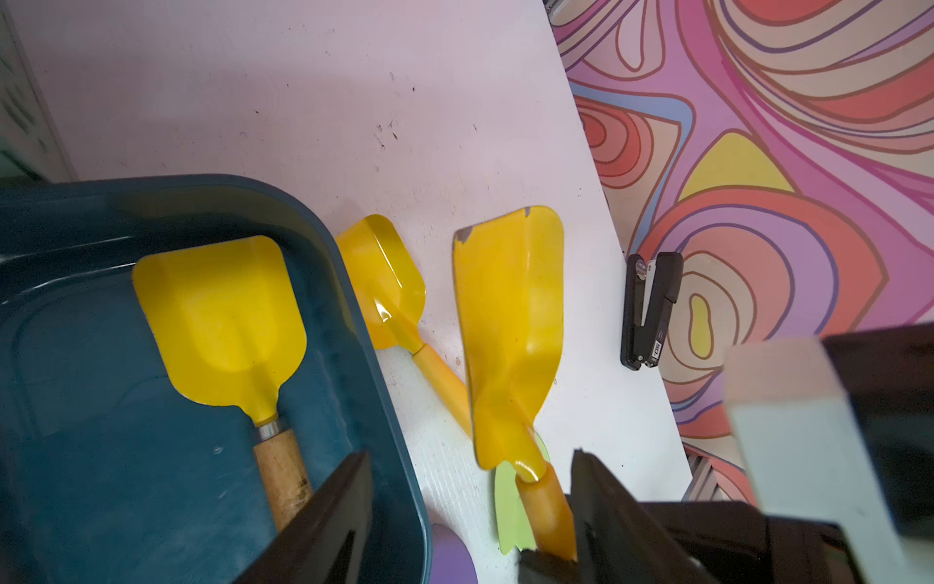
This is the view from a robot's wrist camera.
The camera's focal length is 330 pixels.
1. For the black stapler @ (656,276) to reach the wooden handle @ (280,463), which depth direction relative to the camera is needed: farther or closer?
closer
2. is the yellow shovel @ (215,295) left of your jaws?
yes
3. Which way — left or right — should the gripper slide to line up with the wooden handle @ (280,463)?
left
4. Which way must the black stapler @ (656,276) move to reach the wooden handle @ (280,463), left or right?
left
